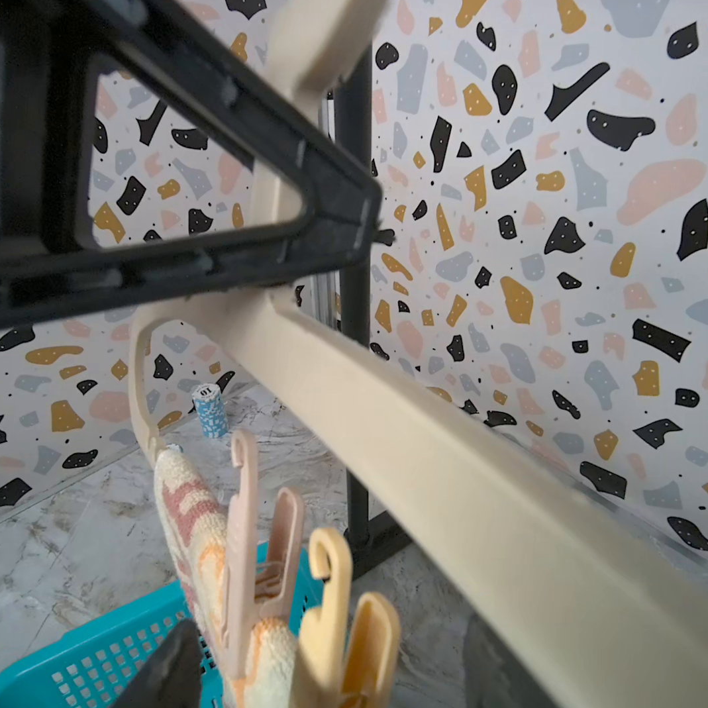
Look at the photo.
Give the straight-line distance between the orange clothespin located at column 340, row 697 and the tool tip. ~0.4in
